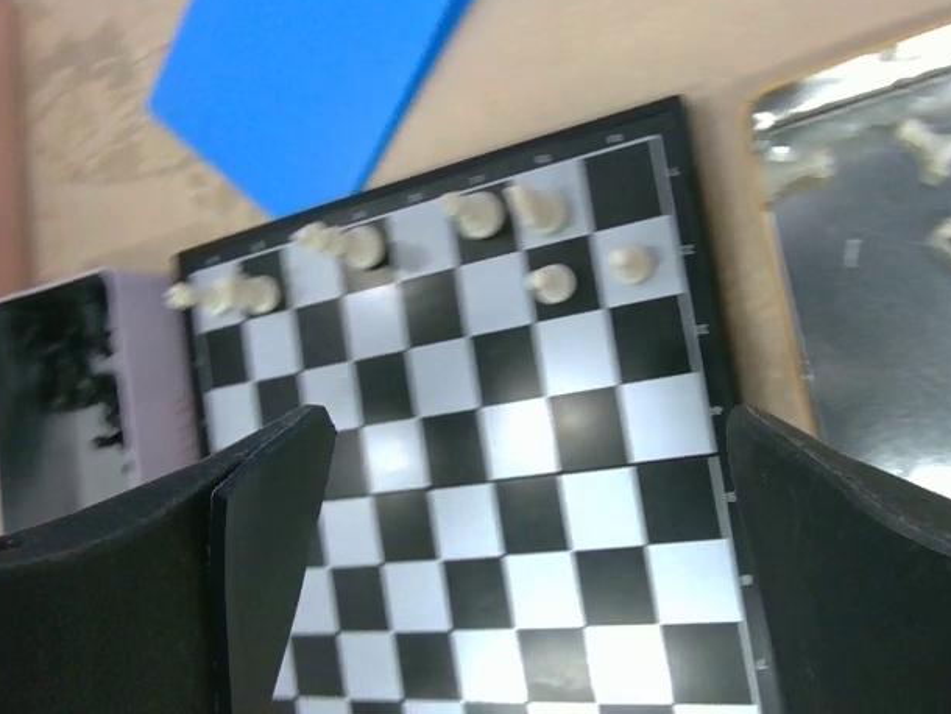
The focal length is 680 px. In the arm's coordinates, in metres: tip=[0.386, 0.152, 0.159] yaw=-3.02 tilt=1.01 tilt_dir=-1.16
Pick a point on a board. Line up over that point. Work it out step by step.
Board: at (529, 577)
Going straight down, the gripper lands at: (662, 404)
Gap right in the image ≈ -0.058 m
Gap up in the image ≈ -0.073 m
Image right, in the arm's axes = (cos(yaw), sin(yaw)) = (cos(-3.02), sin(-3.02)) = (-0.993, -0.121)
Image up, in the arm's axes = (-sin(yaw), cos(yaw)) = (0.121, -0.993)
Move = gap right × image right + gap up × image up = -0.058 × (-0.993, -0.121) + (-0.073) × (0.121, -0.993) = (0.049, 0.080) m
Target = tip + move = (0.386, 0.152) + (0.049, 0.080) = (0.435, 0.232) m
Length of the move = √(0.049² + 0.080²) = 0.094 m
Lined up already (within 0.02 m)? 0.094 ≥ 0.02, so no
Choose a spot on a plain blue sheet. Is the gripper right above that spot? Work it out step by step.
Plain blue sheet: at (309, 42)
Going straight down, the gripper lands at: (662, 404)
Gap right in the image ≈ -0.179 m
Gap up in the image ≈ 0.182 m
Image right, in the arm's axes = (cos(yaw), sin(yaw)) = (cos(-3.02), sin(-3.02)) = (-0.993, -0.121)
Image up, in the arm's axes = (-sin(yaw), cos(yaw)) = (0.121, -0.993)
Move = gap right × image right + gap up × image up = -0.179 × (-0.993, -0.121) + 0.182 × (0.121, -0.993) = (0.200, -0.159) m
Target = tip + move = (0.386, 0.152) + (0.200, -0.159) = (0.586, -0.007) m
Length of the move = √(0.200² + (-0.159)²) = 0.256 m
Lined up (within 0.02 m)? 0.256 ≥ 0.02, so no
